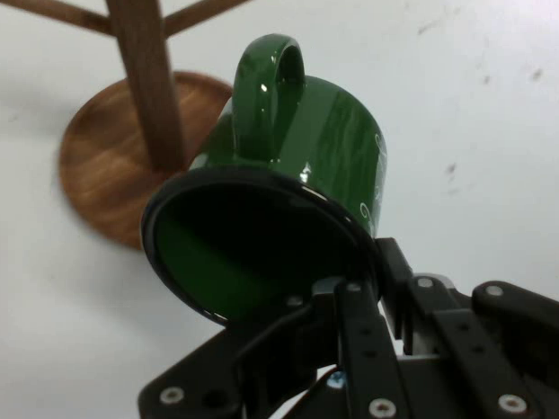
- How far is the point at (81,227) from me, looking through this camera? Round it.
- about 36 cm
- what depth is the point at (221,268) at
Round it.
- about 22 cm
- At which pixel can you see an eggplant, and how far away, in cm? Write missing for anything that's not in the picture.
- missing
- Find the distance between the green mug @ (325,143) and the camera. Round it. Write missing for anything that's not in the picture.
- about 18 cm
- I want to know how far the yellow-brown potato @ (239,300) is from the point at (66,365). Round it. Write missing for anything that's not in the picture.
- missing
